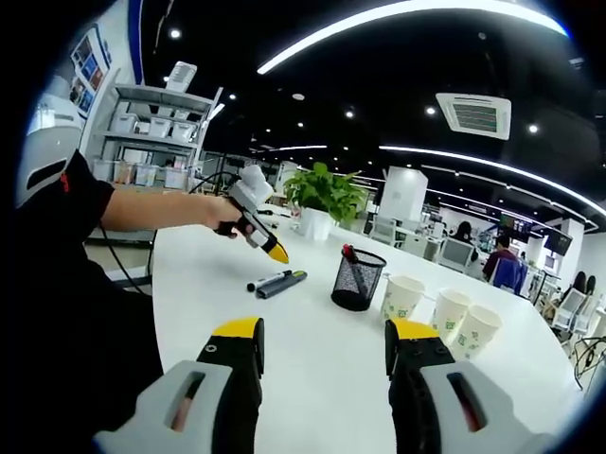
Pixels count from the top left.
Operator: quick check: pixel x=307, y=386 or pixel x=324, y=352 closer to cam?
Robot: pixel x=307, y=386
Operator: Out of pixel x=481, y=304 and pixel x=367, y=305, which one is the farther away?
Robot: pixel x=481, y=304
Operator: how far pixel x=481, y=183 from pixel x=213, y=348
Give it in metres. Number only.
Robot: 6.387
Operator: Please report the distance between the lens and pixel x=275, y=210. Give it in metres. Number only.
Robot: 1.573
Operator: Pixel x=481, y=183 vs pixel x=213, y=348, which is nearer the lens?
Robot: pixel x=213, y=348
